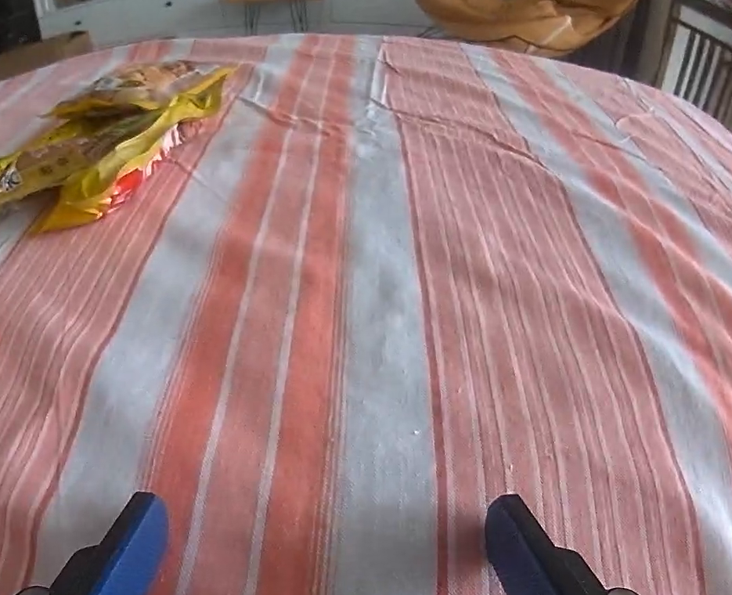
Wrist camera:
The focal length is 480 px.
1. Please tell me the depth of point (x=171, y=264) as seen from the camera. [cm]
18.7 centimetres
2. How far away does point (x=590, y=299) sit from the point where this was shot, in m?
0.186 metres
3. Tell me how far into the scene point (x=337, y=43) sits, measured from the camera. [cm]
45.2 centimetres
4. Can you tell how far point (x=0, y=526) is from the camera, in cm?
10.1 centimetres
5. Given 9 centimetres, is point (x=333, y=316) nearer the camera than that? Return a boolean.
False
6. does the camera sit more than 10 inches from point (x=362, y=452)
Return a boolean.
False
